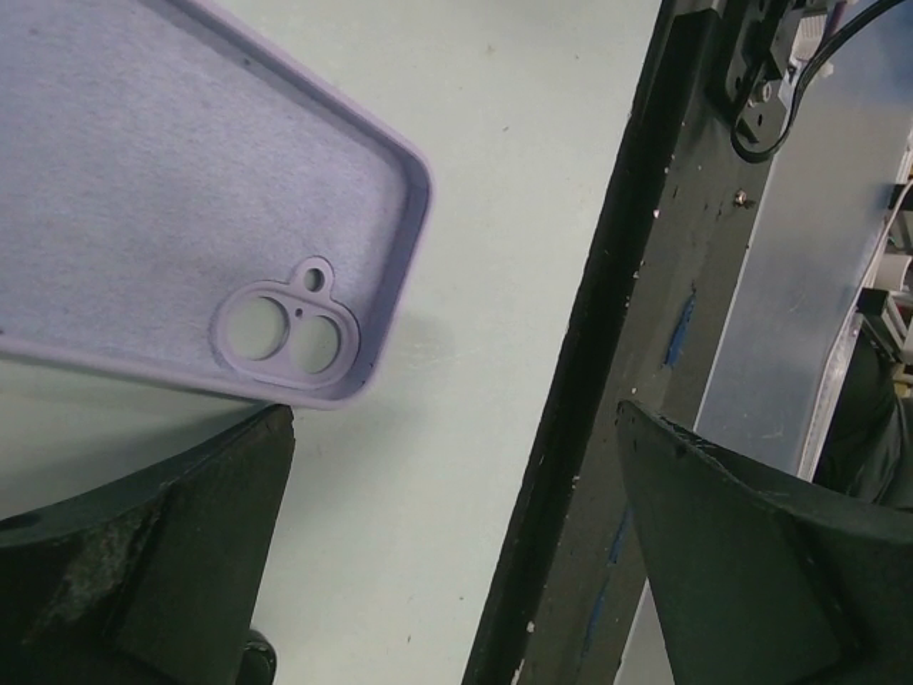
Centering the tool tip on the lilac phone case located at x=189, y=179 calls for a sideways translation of 6 cm to the left.
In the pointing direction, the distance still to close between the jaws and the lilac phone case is 2 cm.
